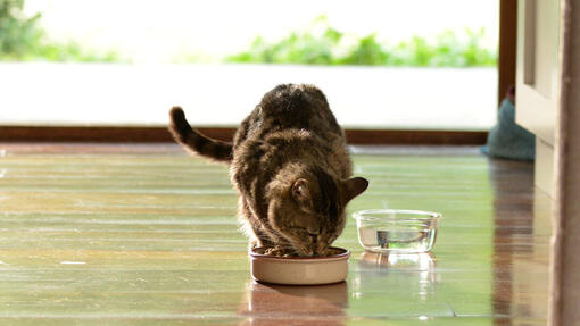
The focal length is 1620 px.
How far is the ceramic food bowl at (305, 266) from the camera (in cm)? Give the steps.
Opposite edges: (250, 270), (348, 263)
True span ≈ 23.2 cm
Span in the image = √((348 − 250)² + (270 − 263)²) = 98 px
Distance = focal length × true span / span in the image = 1620 × 23.2 / 98 = 383.5 cm
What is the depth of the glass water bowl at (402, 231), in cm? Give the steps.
Opposite edges: (352, 216), (441, 216)
True span ≈ 24.7 cm
Span in the image = 441 − 352 = 89 px
Distance = focal length × true span / span in the image = 1620 × 24.7 / 89 = 449.6 cm
